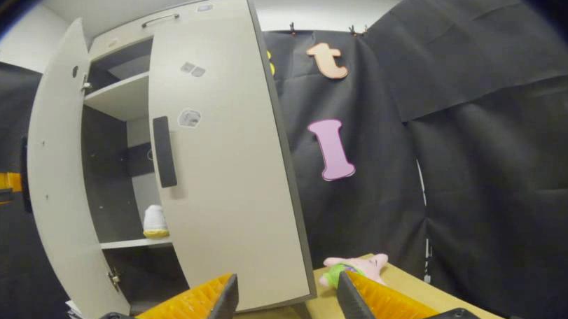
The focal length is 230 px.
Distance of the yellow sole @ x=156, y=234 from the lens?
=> 42 cm
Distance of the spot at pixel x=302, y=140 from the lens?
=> 98 cm
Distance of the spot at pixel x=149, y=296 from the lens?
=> 45 cm
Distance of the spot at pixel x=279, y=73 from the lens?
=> 105 cm
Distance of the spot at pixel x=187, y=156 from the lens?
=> 38 cm
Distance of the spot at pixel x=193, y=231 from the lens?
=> 36 cm
